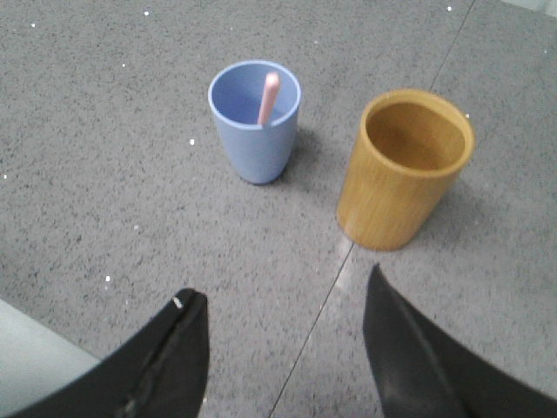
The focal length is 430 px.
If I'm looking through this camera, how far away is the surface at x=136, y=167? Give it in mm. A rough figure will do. 451 mm.
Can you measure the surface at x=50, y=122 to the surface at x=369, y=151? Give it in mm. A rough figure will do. 368 mm.
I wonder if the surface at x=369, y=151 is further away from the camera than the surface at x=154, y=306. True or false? False.
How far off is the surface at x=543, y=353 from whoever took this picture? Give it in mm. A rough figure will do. 357 mm.
